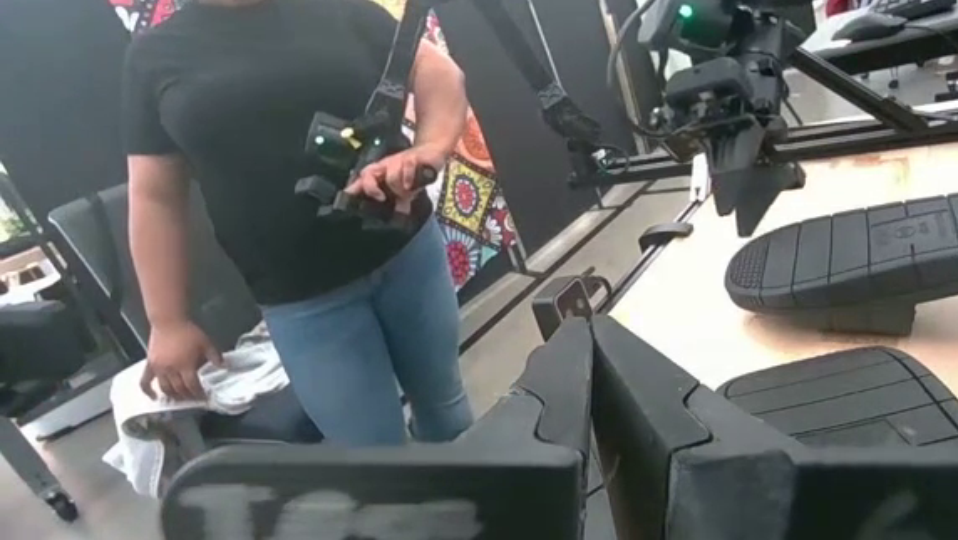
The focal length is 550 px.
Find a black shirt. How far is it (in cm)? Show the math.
Position in the image: (236, 69)
Endpoints: (254, 4), (273, 302)
Size in pixels = √((273 − 254)² + (302 − 4)²) = 299 px
Real size ≈ 39.2 cm
Distance from the camera = focal length × real size / size in pixels = 550 × 39.2 / 299 = 72.1 cm
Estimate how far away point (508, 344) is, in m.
2.236
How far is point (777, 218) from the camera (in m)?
0.583
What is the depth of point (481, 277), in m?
2.637
